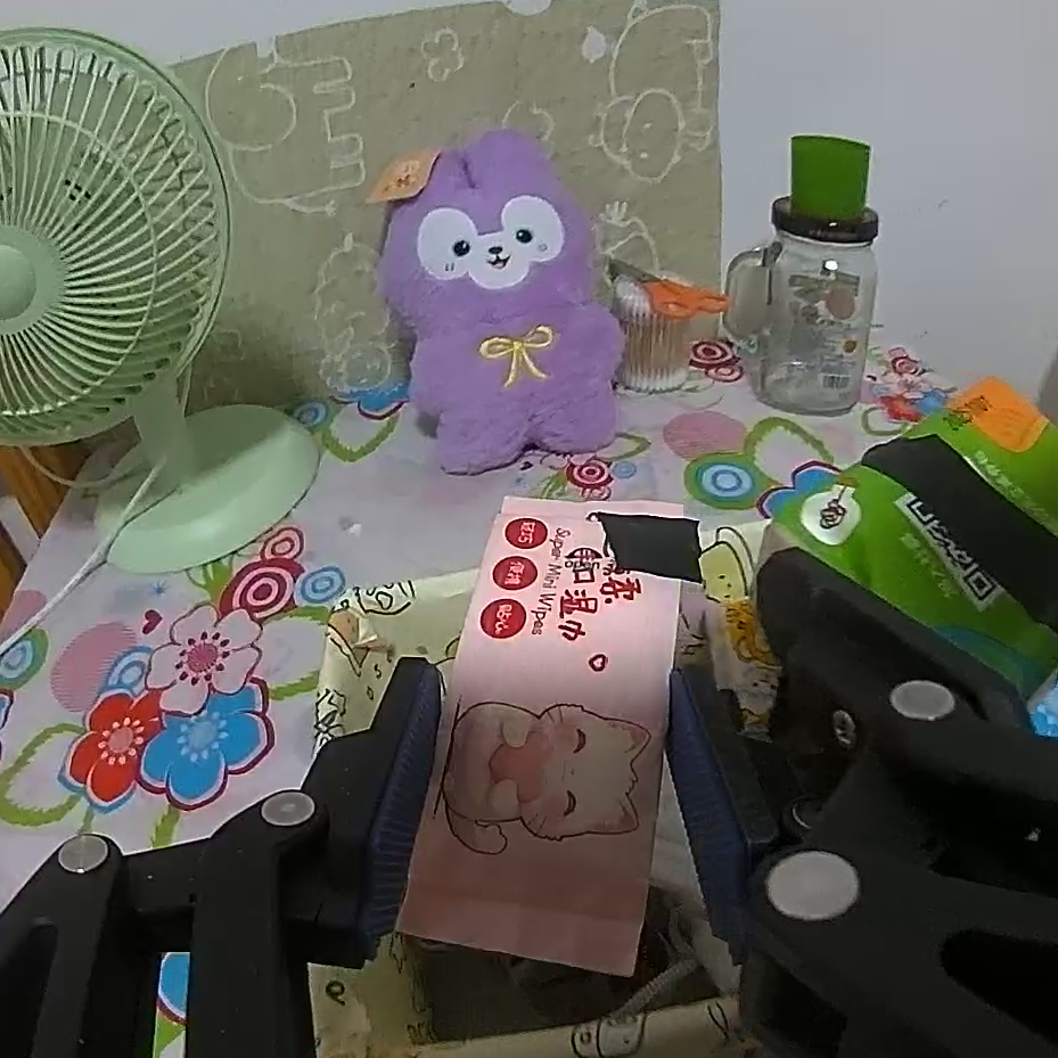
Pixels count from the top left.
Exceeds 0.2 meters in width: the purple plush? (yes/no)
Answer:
no
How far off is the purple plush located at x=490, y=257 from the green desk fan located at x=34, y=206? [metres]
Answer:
about 0.263 meters
